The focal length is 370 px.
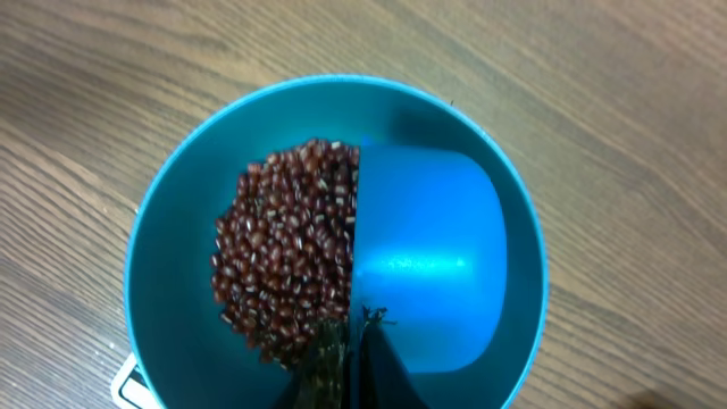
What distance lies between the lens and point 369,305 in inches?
3.85

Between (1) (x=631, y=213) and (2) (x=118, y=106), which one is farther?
(1) (x=631, y=213)

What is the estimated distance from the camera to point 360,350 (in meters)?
0.077

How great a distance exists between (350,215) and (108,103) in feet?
0.587

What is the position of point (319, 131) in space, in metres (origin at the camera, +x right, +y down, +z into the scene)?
(-0.020, -0.036, 0.183)

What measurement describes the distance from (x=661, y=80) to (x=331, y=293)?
28.6cm

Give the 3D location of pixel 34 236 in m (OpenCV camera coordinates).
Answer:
(-0.206, 0.021, 0.230)

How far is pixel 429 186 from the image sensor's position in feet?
0.359

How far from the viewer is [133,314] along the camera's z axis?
139mm

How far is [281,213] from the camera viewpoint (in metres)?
0.183

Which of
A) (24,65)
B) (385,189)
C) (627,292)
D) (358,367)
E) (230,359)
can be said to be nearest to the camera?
(358,367)

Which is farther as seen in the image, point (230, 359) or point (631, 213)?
point (631, 213)

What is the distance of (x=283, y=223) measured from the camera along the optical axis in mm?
182

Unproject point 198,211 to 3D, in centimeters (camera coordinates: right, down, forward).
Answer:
(-7.5, 0.4, 16.9)

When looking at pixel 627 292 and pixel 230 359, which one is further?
pixel 627 292

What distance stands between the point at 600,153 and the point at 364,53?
184mm

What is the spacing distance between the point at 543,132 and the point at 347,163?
0.159m

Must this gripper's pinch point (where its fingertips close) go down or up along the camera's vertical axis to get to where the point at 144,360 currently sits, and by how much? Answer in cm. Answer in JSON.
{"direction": "down", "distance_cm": 2.5}

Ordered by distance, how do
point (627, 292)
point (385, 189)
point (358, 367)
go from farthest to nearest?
point (627, 292) > point (385, 189) > point (358, 367)

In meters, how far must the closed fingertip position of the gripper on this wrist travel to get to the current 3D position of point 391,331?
0.010

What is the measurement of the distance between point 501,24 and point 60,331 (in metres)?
0.357

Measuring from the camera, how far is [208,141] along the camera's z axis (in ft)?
0.481

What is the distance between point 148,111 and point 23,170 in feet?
0.278

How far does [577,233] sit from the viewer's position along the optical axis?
0.263m

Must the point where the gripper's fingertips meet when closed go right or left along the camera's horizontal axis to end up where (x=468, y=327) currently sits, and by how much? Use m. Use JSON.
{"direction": "right", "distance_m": 0.031}

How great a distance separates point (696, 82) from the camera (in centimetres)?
27.2

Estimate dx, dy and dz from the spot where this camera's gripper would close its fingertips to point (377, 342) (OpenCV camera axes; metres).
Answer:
(0.004, -0.006, -0.018)
